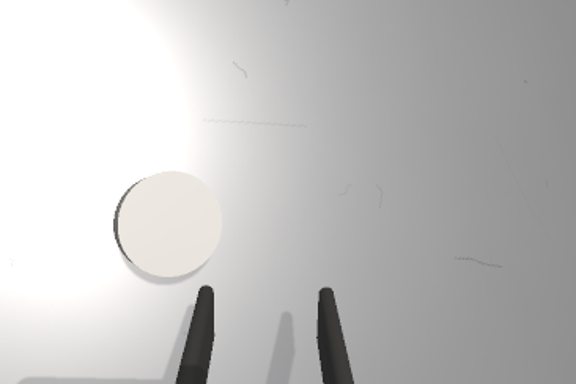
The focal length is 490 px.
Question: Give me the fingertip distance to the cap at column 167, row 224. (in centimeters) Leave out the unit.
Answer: 4.3

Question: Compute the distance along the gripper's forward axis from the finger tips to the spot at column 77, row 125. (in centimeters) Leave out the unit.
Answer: 3.8

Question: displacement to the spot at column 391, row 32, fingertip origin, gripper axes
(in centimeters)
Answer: right 5.7, up 7.7, forward 10.6

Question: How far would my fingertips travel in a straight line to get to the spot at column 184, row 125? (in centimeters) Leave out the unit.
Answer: 7.5

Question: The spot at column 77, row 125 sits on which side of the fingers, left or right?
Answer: left

